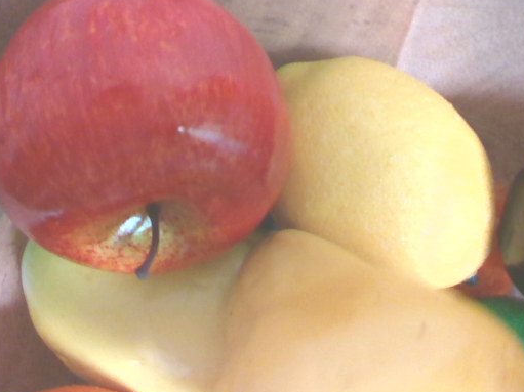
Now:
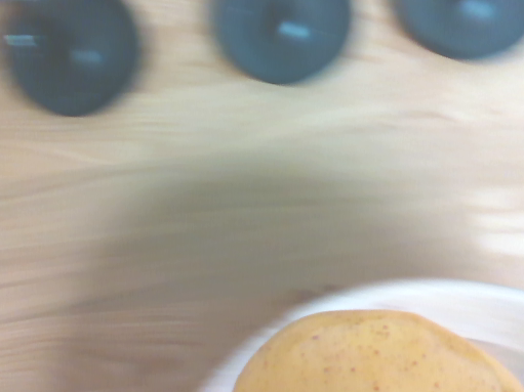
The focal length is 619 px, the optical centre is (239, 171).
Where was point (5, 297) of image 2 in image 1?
out of view
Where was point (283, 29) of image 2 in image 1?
out of view
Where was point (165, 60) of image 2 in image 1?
out of view
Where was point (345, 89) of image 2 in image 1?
out of view
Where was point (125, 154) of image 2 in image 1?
out of view
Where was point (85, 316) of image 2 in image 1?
out of view
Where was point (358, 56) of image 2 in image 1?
out of view
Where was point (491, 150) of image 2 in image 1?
out of view
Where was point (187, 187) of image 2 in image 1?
out of view
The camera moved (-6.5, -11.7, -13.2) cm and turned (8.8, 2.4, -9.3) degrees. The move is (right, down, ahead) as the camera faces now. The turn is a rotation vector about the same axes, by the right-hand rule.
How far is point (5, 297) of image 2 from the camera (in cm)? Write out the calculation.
Match in image 1: out of view, so can't triangulate
Depth by eye ≈ 43.0 cm
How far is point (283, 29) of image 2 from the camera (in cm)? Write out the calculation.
Match in image 1: out of view, so can't triangulate
Depth by eye ≈ 41.2 cm
